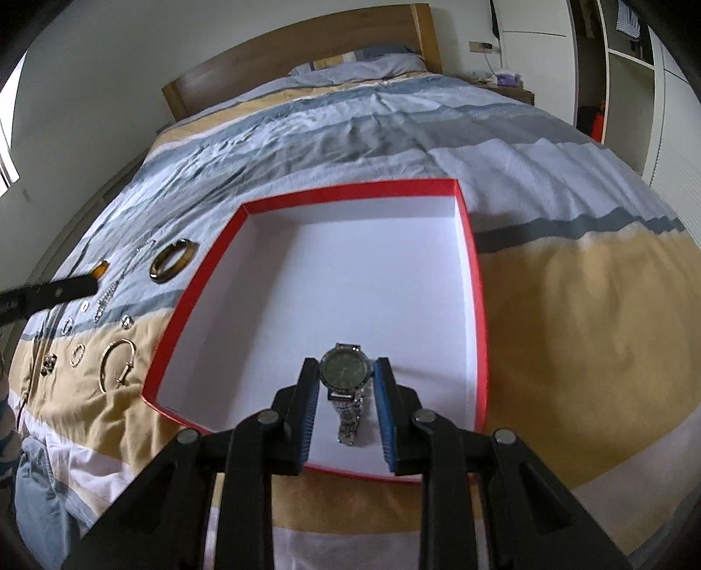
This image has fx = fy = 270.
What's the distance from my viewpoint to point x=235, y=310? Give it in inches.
About 8.4 inches from the camera.
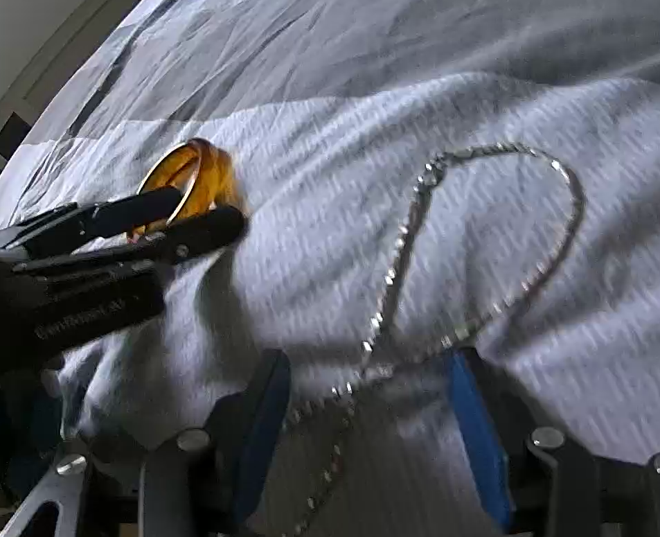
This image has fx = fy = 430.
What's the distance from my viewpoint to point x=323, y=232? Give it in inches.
About 6.1 inches from the camera.
